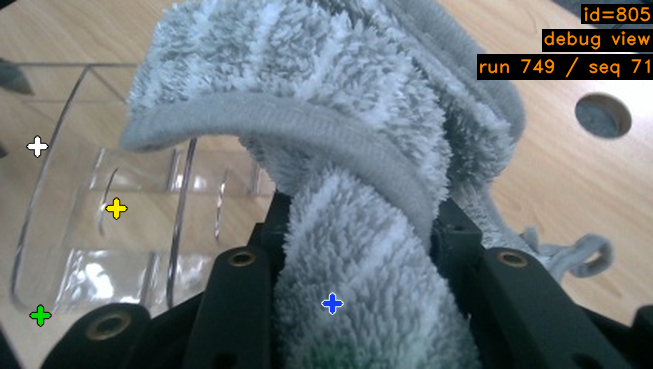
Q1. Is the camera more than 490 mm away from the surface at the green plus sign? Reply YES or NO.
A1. NO.

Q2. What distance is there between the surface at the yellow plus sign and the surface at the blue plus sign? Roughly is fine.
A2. My estimate is 305 mm.

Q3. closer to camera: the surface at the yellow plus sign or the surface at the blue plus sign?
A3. I'd say the surface at the blue plus sign.

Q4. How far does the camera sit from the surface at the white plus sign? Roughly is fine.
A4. It's roughly 328 mm from the lens.

